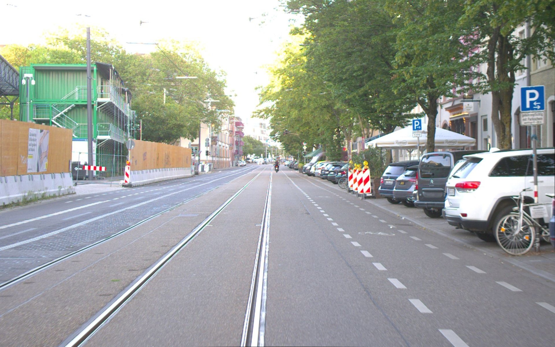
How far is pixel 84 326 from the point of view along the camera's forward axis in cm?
901

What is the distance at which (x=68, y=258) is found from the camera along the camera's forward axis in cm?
1539

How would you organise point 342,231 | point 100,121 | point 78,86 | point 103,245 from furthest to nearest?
point 78,86, point 100,121, point 342,231, point 103,245

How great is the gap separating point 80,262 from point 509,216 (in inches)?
271

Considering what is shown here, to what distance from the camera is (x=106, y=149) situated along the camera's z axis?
245ft

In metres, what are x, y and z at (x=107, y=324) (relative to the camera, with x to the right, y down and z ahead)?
(-1.57, 1.44, 9.25)

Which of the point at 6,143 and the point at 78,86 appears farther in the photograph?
the point at 78,86

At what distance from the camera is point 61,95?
7706 centimetres

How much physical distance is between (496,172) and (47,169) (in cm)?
2613

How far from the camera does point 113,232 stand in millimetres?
20990

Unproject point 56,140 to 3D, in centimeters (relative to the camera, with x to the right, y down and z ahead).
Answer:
(-912, -120, 4125)

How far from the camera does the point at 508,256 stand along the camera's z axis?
53.9ft

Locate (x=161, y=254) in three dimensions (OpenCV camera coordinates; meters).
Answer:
(-1.83, 1.35, 15.79)

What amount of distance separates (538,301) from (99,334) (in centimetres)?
510

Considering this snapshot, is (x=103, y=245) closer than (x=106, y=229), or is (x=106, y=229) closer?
(x=103, y=245)

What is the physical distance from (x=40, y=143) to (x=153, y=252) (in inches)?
930

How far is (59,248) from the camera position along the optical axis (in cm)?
1702

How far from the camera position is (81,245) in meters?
17.7

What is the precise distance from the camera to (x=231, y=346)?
8.17 metres

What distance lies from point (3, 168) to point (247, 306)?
25471 mm

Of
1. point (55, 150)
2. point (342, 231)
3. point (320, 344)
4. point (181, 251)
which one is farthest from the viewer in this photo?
point (55, 150)

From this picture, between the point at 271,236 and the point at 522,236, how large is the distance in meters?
5.64
